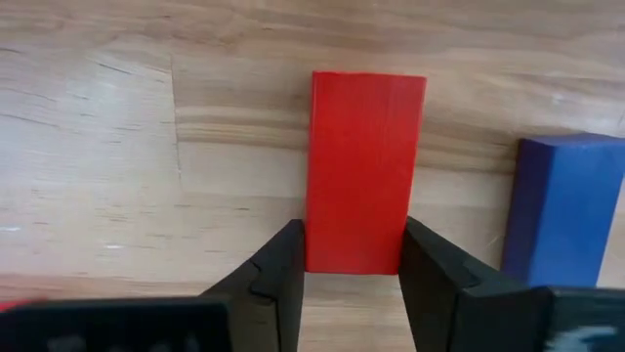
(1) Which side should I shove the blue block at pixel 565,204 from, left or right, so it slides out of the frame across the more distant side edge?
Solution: right
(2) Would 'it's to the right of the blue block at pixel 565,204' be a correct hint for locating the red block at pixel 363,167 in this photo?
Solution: no
